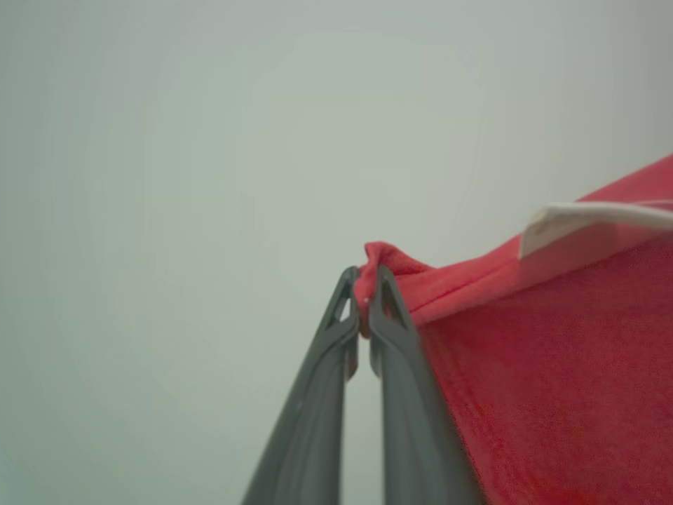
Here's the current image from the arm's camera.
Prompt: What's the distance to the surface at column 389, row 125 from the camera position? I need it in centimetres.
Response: It's about 51.2 cm away.

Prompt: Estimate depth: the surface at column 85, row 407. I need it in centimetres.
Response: Close to 54.3 cm.

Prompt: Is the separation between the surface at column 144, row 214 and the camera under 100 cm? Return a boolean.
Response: true

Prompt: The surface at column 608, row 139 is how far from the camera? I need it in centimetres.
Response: Its depth is about 49.0 cm.

